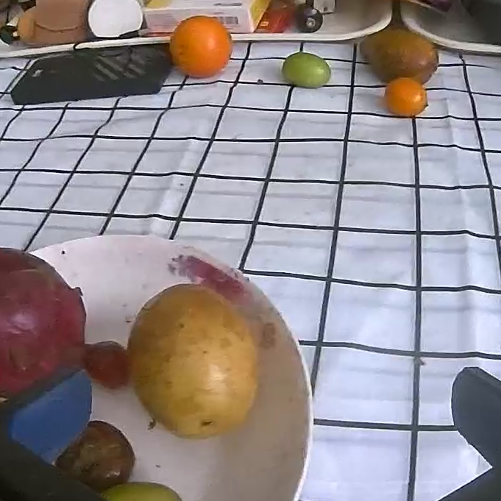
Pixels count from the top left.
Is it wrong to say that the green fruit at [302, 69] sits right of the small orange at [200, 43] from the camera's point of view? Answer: No
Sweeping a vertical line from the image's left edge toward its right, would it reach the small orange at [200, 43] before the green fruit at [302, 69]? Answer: Yes
